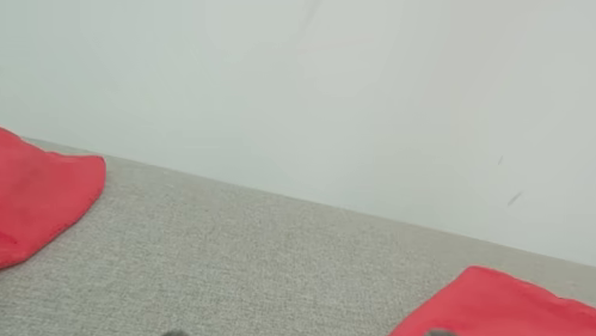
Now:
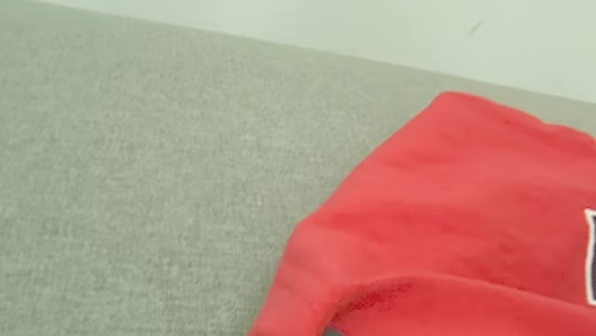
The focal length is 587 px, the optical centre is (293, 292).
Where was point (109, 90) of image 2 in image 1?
[204, 250]
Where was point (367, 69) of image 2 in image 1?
[414, 238]
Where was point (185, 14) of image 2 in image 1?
[267, 175]
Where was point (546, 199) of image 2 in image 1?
out of view
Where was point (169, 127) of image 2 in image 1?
[247, 284]
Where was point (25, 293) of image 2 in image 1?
out of view
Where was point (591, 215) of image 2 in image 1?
out of view
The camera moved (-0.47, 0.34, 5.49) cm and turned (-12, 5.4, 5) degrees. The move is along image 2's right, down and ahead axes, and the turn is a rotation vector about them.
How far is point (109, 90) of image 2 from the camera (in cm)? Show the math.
Match in image 1: (204, 250)
Lens distortion: small
Without the rotation = (204, 250) rotated by (12, -5.4, -5) degrees = (133, 132)
Disparity in y = 132 - 90 = 42 px
Pixels from centre = 132 - 292 = -160 px
Depth = (focal length · move down - pixels from centre · move ahead) / disparity = (587 · 0.34 - (-160) · 5.49) / 42 = (199.58 - (-878.4)) / 42 = 1077.98 / 42 = 25.7 cm
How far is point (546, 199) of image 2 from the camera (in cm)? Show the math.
Match in image 1: out of view, so can't triangulate
Estimated depth ≈ 22.3 cm
